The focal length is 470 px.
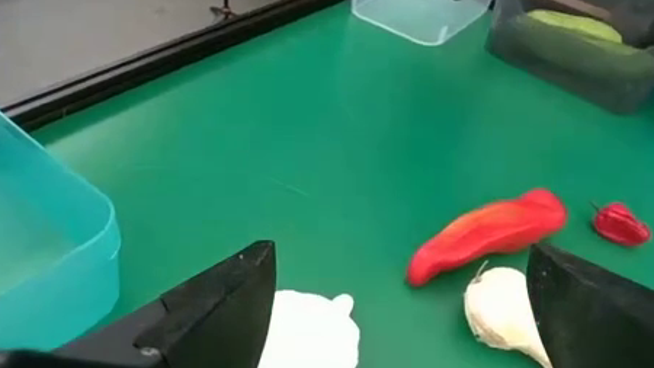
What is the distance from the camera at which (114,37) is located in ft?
6.810

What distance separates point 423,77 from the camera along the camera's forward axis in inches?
18.91

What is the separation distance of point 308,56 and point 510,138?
21.6 cm

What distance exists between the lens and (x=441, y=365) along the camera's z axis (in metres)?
0.257

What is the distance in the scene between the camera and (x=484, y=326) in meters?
0.254

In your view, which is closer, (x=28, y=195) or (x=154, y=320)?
(x=154, y=320)

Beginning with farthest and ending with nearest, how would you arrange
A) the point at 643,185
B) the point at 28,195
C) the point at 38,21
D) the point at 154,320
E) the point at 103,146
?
the point at 38,21 > the point at 643,185 > the point at 103,146 > the point at 28,195 > the point at 154,320

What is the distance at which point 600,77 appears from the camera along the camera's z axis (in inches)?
18.59

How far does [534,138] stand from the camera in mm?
426

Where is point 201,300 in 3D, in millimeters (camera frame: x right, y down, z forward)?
(-20, 19, 76)

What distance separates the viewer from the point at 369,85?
0.459m

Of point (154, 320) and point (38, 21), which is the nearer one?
point (154, 320)

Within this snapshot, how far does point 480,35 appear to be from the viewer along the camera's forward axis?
57.0 centimetres

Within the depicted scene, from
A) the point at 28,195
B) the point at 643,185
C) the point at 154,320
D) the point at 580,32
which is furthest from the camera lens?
the point at 580,32

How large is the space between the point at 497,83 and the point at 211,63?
294mm

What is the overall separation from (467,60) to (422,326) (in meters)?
0.345

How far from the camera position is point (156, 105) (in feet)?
1.302

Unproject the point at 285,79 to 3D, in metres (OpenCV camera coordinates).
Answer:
(-0.039, -0.099, 0.448)

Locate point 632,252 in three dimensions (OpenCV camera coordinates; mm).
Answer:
(226, 50, 336)

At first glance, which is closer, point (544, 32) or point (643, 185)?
point (643, 185)

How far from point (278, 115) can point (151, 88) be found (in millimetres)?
113

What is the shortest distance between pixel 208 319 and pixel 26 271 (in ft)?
0.814

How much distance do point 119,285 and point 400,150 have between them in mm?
231
